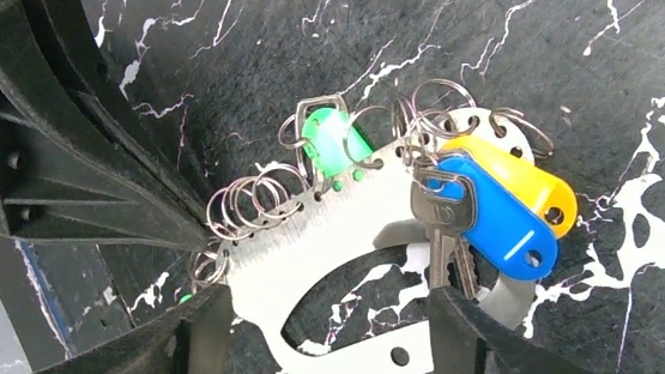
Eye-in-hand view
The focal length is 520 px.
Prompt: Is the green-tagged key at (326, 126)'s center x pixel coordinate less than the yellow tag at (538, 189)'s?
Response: yes

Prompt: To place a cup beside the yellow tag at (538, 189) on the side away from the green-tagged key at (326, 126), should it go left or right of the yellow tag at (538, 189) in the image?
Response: right

